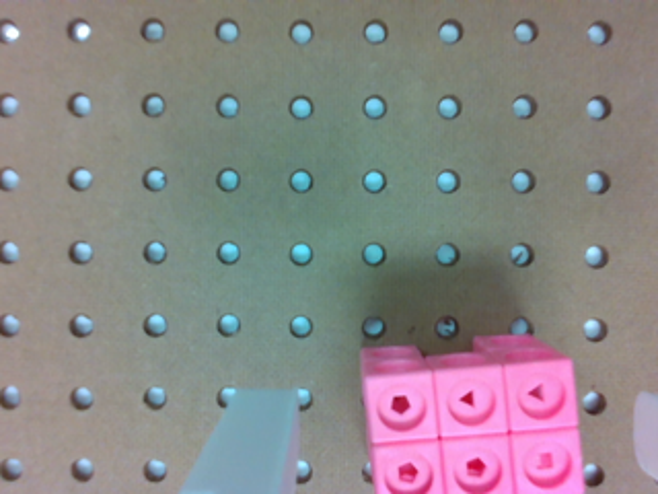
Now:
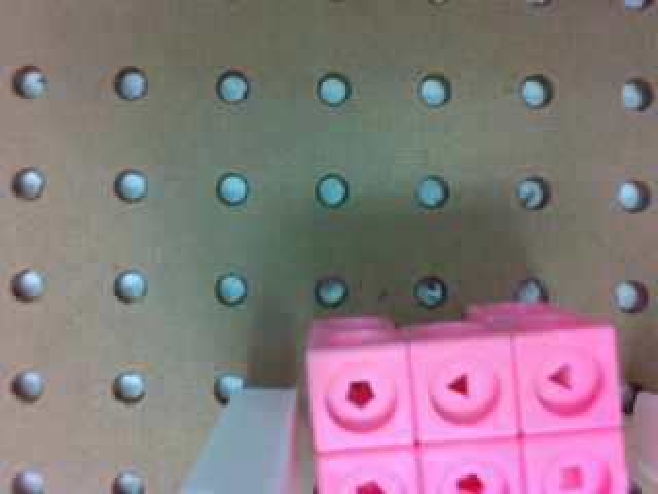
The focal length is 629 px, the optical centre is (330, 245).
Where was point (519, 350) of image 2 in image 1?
[508, 375]
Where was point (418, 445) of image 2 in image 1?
[440, 439]
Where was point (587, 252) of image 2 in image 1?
[561, 297]
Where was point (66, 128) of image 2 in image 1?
[183, 212]
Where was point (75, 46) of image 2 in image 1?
[188, 153]
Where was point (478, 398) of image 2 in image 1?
[480, 407]
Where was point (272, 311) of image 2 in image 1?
[331, 343]
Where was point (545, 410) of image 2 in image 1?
[526, 415]
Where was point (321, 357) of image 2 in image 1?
[374, 380]
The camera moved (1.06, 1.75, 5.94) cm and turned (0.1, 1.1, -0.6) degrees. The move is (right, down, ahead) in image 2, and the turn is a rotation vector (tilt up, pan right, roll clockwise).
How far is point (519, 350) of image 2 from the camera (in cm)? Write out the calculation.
Same point in image 1: (508, 375)
Lens distortion: small
Without the rotation = (508, 375) rotated by (-0.1, -1.1, 0.6) degrees = (494, 377)
Parallax in y = 377 − 350 = 27 px
Pixels from centre = 377 − 245 = 132 px
Depth = (focal length × move down − pixels from centre × move ahead) / parallax = (629 × 1.75 − 132 × 5.94) / 27 = (1100.75 − 784.08) / 27 = 316.67 / 27 = 11.7 cm
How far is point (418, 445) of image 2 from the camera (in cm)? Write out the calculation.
Same point in image 1: (440, 439)
Lens distortion: small
Without the rotation = (440, 439) rotated by (-0.1, -1.1, 0.6) degrees = (426, 441)
Parallax in x = 426 − 418 = 8 px, too small to triangulate
Estimated depth ≈ 12.0 cm
